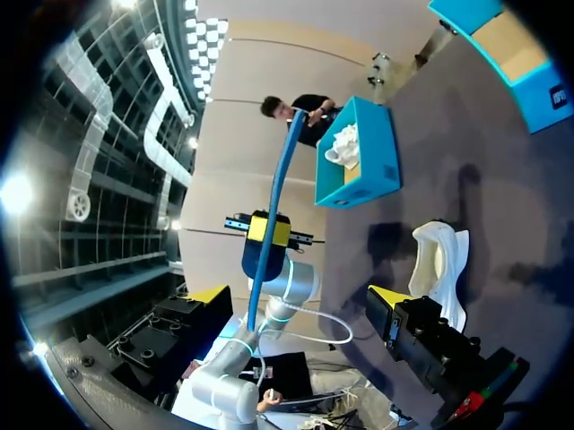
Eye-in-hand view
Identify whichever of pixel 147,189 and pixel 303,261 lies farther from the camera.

pixel 147,189

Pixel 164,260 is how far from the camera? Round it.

16 feet

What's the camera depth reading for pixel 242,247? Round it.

6 feet

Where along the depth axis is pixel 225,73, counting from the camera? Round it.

5 feet

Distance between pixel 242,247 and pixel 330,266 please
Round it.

3 feet

